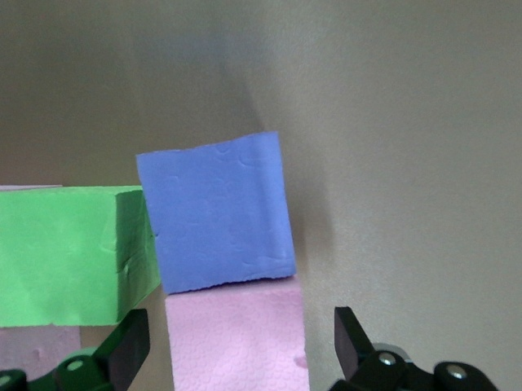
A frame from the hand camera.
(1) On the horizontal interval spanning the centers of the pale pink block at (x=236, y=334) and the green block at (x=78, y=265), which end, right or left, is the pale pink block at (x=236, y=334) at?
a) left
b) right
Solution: b
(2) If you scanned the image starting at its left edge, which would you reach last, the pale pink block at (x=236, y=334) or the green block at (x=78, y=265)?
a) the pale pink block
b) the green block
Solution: a
